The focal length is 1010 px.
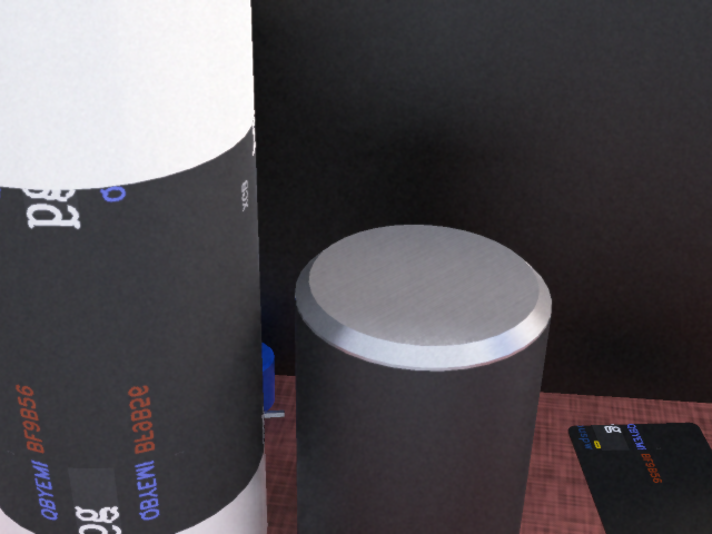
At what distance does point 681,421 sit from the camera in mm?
411

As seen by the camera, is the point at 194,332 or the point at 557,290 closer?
the point at 194,332

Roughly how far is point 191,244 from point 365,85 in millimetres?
129

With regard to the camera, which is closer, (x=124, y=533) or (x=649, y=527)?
(x=124, y=533)

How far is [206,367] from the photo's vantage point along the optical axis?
27.9cm

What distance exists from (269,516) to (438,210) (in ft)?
0.423

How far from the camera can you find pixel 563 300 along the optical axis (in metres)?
0.402

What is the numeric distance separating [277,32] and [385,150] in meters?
0.058

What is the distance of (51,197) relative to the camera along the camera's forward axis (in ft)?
0.776

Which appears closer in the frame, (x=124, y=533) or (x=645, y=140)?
(x=124, y=533)

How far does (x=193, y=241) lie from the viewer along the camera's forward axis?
0.257 meters

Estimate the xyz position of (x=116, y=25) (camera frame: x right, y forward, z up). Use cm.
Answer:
(-5.2, 22.0, 5.2)

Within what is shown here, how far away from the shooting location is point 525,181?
1.236ft

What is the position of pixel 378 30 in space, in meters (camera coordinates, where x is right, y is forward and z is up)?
(0.008, 0.352, 0.082)

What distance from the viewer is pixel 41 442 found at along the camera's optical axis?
10.89 inches

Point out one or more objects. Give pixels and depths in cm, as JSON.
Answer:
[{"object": "can", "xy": [416, 383], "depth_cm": 26.4}]

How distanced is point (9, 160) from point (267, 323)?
0.197 meters

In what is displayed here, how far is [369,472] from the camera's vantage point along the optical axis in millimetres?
284
